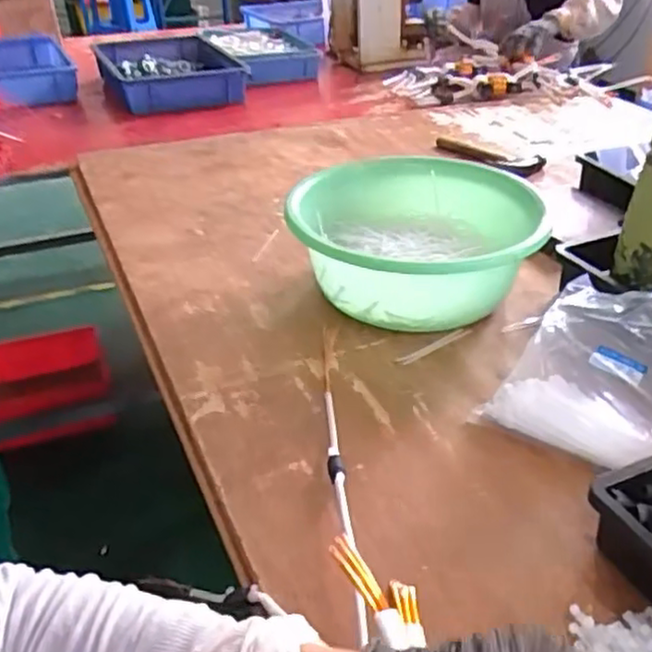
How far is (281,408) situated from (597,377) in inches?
12.60

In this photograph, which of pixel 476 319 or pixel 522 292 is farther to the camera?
pixel 522 292

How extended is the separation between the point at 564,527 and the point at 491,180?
0.517 m

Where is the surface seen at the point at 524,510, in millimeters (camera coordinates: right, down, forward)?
(169, 157, 575)

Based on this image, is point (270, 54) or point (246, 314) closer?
point (246, 314)

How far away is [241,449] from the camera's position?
2.173 feet

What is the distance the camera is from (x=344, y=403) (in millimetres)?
708

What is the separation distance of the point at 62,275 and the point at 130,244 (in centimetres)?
146.1

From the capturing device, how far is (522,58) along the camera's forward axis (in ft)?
5.413

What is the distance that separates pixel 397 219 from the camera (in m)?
0.954

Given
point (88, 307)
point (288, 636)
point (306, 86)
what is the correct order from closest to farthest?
point (288, 636) → point (306, 86) → point (88, 307)

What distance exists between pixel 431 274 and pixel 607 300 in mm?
205

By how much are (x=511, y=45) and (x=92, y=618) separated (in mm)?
1651

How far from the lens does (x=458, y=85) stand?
162.1cm

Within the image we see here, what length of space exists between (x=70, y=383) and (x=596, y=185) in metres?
1.334

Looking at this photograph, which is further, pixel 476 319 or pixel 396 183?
pixel 396 183

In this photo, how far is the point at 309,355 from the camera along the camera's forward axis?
0.795m

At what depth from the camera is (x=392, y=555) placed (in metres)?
0.546

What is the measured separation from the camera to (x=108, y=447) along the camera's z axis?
1700mm

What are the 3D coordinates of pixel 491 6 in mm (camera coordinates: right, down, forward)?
(496, -948, 2119)

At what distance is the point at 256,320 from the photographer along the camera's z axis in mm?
849

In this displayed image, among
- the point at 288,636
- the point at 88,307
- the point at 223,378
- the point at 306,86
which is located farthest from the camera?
the point at 88,307

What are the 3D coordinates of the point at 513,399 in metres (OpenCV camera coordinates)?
(0.186, 0.073, 0.678)
